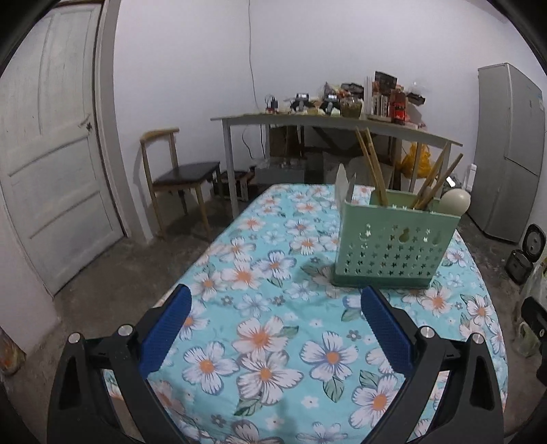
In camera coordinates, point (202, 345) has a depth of 9 in.
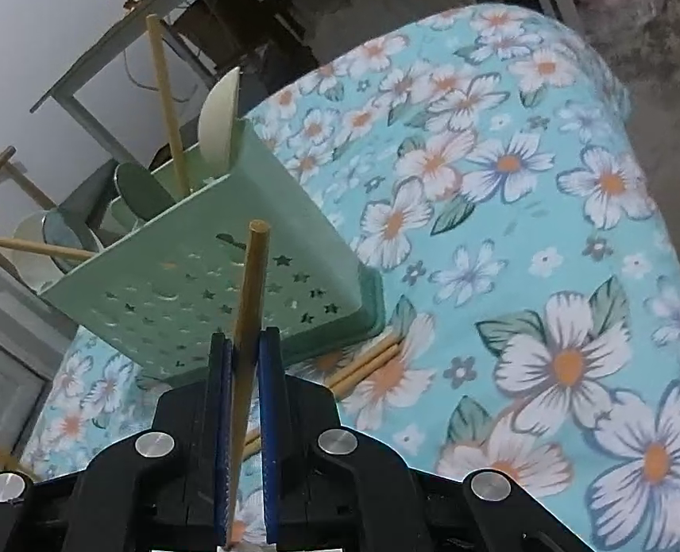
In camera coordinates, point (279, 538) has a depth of 3 in.
